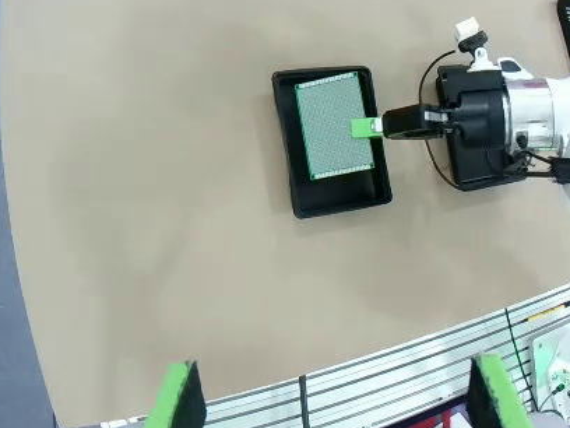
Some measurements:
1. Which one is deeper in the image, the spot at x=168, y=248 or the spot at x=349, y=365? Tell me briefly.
The spot at x=349, y=365, it's more distant.
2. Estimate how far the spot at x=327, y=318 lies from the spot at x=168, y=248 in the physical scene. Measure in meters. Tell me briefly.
Looks like 0.228 meters.
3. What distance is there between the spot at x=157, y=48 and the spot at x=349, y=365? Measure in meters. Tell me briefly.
Just about 0.573 meters.
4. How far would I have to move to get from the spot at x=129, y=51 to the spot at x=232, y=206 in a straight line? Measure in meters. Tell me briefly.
Close to 0.239 meters.
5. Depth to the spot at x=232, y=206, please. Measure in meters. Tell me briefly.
0.629 meters or so.
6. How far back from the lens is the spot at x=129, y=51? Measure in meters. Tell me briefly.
About 0.596 meters.
